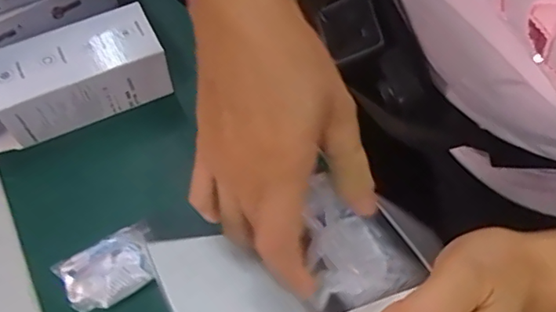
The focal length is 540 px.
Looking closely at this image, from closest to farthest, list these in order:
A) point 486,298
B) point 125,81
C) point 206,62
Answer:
1. point 486,298
2. point 206,62
3. point 125,81

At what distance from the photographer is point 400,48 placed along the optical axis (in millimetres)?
382

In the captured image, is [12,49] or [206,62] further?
[12,49]

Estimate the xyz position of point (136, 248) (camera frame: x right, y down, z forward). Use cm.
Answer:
(-12.3, 8.1, 47.2)

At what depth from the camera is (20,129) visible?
0.52 m

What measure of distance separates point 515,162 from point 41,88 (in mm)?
401

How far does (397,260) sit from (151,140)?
0.37 meters

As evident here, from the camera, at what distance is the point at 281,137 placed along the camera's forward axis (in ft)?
0.82

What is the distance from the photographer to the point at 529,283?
0.799 feet

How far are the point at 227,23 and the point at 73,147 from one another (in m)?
0.34

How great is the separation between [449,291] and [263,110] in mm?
116

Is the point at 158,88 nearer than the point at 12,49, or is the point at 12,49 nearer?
the point at 12,49

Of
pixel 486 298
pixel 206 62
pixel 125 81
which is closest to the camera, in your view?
pixel 486 298

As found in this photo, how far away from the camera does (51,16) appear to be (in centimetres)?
56.1

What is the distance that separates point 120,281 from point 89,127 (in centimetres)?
17.5

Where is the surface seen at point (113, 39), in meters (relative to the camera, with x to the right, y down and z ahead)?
(-0.157, -0.111, 0.521)

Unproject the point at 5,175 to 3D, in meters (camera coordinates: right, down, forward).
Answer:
(-0.265, 0.019, 0.532)

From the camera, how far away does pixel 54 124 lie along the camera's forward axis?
0.53m

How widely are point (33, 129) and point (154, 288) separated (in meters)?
0.19

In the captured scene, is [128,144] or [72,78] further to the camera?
[128,144]

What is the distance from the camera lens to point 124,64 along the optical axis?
51.4 centimetres

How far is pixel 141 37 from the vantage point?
52.7cm

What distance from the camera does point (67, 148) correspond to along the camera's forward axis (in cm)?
54.9
